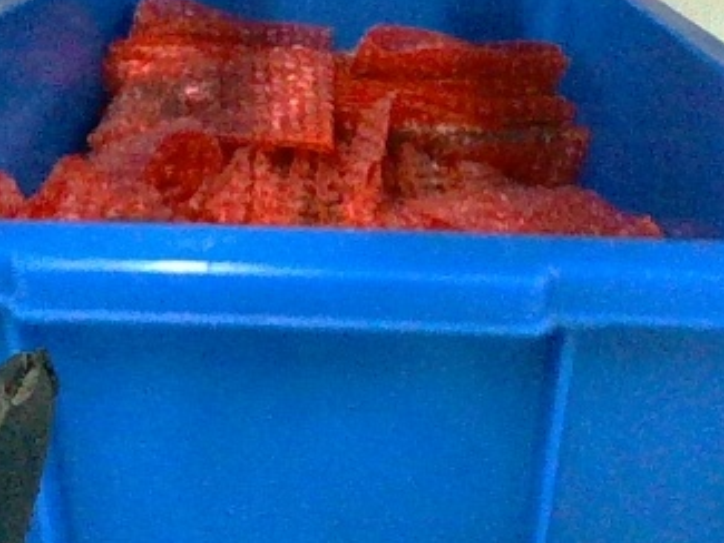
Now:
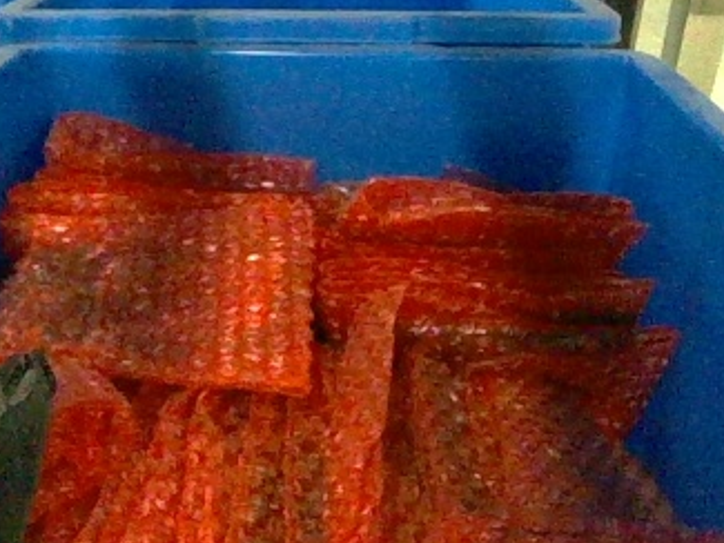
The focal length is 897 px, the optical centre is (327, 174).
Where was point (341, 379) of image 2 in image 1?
[353, 146]
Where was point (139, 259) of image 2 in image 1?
[209, 82]
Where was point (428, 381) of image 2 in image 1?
[413, 159]
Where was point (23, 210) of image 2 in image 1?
[120, 57]
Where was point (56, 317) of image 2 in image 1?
[155, 112]
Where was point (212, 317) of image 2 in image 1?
[264, 108]
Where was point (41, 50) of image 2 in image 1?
out of view
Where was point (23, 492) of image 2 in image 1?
on the gripper
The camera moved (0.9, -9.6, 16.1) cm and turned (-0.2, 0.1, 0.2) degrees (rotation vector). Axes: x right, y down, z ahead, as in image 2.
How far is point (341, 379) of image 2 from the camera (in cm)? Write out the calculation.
Match in image 1: (353, 146)
Lens distortion: small
Without the rotation = (353, 146) rotated by (0.2, -0.1, -0.2) degrees = (351, 143)
Disparity in y = 143 - 379 = -236 px
Pixels from centre = 143 - 174 = -31 px
Depth = (focal length * move down - pixels from centre * move ahead) / disparity = (897 * (-9.6) - (-31) * 16.1) / (-236) = (-8611.2 - (-499.1)) / (-236) = -8112.1 / (-236) = 34.4 cm
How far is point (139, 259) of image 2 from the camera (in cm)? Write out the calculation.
Match in image 1: (209, 82)
Lens distortion: small
Without the rotation = (209, 82) rotated by (0.2, -0.1, -0.2) degrees = (207, 79)
Disparity in y = 79 - 259 = -180 px
Pixels from centre = 79 - 174 = -95 px
Depth = (focal length * move down - pixels from centre * move ahead) / disparity = (897 * (-9.6) - (-95) * 16.1) / (-180) = (-8611.2 - (-1529.5)) / (-180) = -7081.7 / (-180) = 39.3 cm
